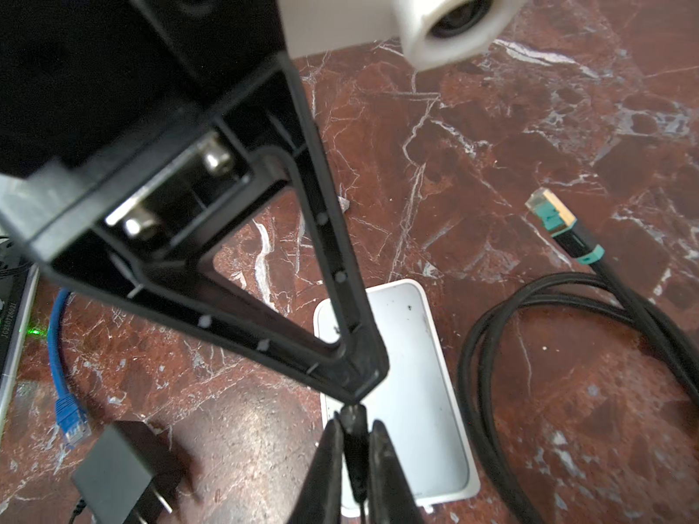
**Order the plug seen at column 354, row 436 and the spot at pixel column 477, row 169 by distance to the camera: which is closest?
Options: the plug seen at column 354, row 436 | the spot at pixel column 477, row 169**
the plug seen at column 354, row 436

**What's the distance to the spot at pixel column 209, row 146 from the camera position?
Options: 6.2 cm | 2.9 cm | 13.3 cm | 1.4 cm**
6.2 cm

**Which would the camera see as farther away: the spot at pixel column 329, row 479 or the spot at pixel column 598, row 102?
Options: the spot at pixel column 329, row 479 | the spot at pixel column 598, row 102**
the spot at pixel column 598, row 102

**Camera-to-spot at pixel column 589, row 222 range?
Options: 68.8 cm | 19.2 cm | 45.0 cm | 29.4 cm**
19.2 cm

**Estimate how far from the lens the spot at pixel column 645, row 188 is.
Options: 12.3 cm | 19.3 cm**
19.3 cm

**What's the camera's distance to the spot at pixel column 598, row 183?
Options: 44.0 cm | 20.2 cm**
20.2 cm

